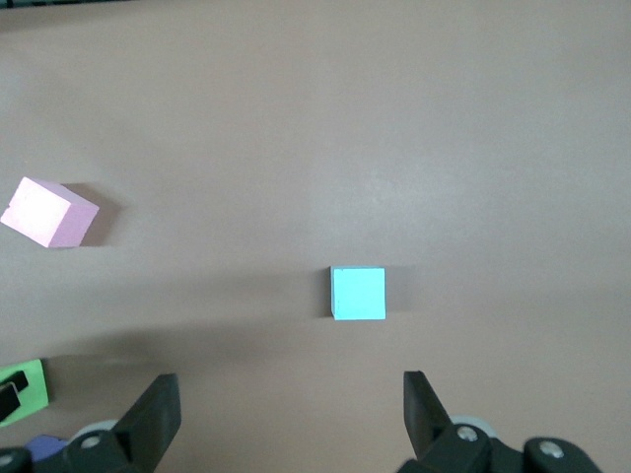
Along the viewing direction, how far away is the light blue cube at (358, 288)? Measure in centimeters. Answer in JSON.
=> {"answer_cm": 44}
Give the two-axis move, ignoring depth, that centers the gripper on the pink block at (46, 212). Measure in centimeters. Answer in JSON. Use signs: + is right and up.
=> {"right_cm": -30, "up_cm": 6}
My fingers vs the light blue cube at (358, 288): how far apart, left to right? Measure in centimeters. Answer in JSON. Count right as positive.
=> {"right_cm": 6}
